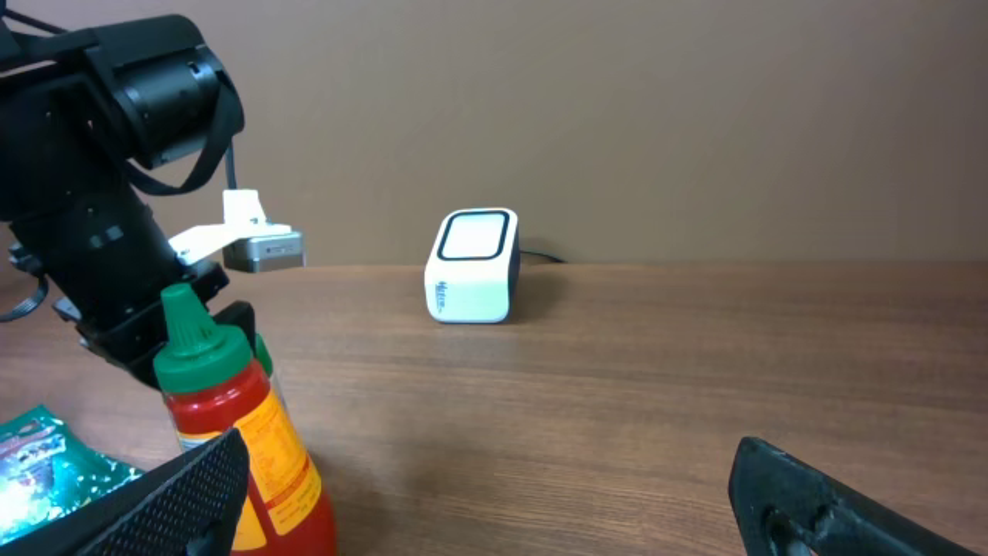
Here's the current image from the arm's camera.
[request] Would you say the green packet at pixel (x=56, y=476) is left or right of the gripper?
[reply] Left
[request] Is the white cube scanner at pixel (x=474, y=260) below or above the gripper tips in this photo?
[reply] Above
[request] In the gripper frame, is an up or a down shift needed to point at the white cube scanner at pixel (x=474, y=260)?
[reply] Down
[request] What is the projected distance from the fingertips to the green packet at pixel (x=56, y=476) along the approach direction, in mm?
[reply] 189mm
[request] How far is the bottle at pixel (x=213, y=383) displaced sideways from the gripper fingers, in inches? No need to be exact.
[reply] Left: 5in
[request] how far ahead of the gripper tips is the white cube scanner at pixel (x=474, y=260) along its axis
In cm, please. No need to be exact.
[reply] 40cm
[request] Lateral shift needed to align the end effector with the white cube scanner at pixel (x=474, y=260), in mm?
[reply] Left: 18mm
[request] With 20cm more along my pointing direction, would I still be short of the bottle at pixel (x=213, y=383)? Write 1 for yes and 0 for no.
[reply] 0
